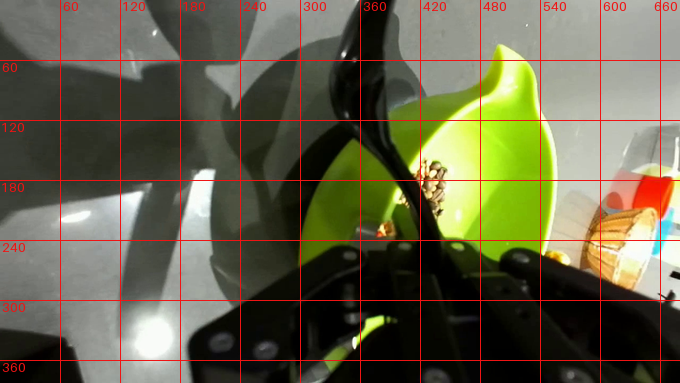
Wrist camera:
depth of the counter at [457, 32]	290 millimetres.
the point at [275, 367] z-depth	86 millimetres.
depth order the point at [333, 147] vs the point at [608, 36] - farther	The point at [608, 36].
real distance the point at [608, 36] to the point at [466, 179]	363 millimetres.
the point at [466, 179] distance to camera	284 millimetres.
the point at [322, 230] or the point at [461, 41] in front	The point at [322, 230].
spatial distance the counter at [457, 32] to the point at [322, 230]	199 millimetres.
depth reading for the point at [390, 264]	118 millimetres.
